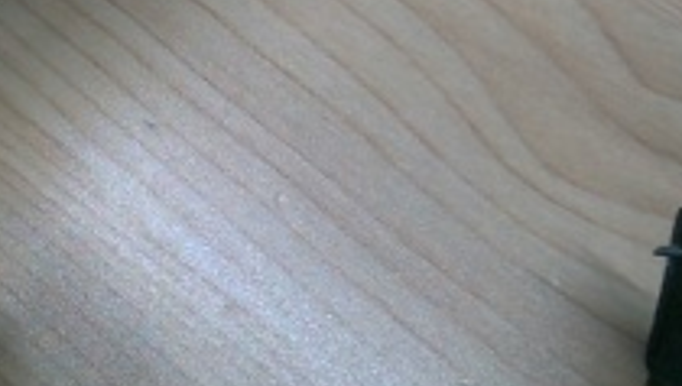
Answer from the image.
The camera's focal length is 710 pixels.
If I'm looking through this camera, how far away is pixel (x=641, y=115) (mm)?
123
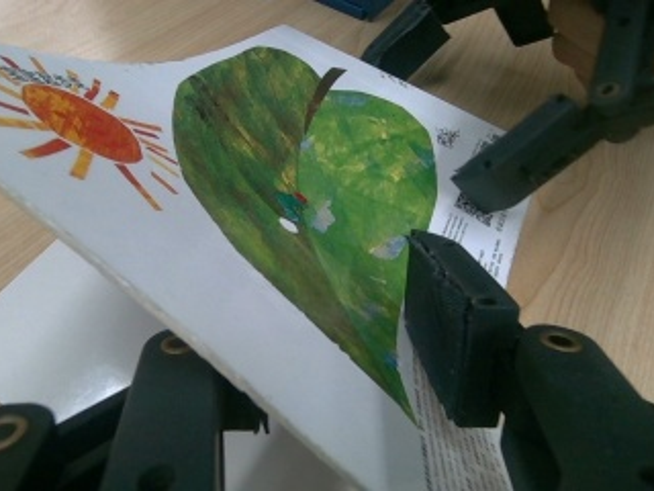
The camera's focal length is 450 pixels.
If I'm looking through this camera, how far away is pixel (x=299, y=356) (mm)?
79
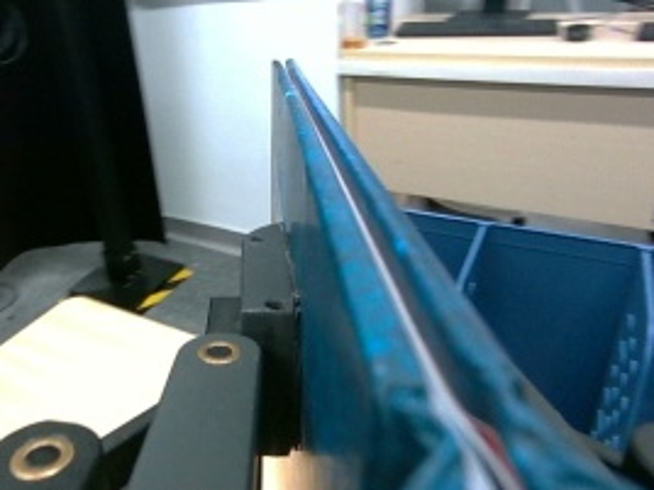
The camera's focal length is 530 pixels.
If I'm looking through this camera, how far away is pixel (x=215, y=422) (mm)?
62
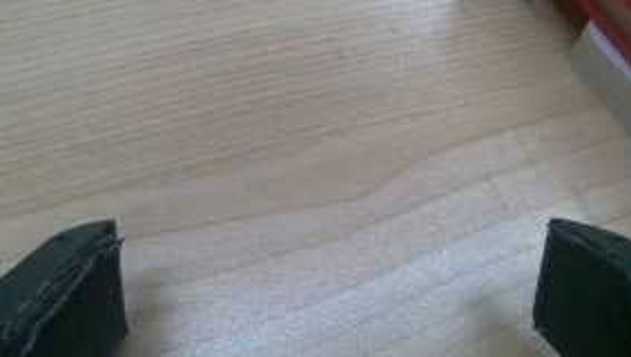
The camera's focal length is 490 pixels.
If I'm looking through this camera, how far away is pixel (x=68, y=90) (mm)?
131
